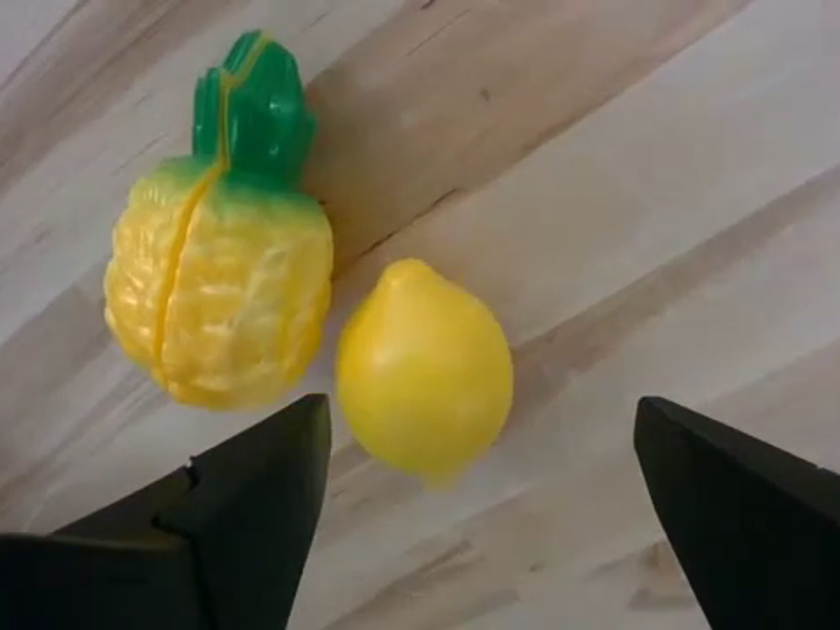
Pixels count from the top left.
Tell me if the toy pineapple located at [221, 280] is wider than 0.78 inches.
Yep.
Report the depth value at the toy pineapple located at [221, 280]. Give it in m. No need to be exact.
Approx. 0.13 metres.
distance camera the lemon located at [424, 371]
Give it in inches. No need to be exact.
Approx. 5 inches.
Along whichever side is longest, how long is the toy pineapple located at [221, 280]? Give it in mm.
Approx. 91 millimetres.
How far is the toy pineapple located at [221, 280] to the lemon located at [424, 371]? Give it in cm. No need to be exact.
Approx. 5 centimetres.
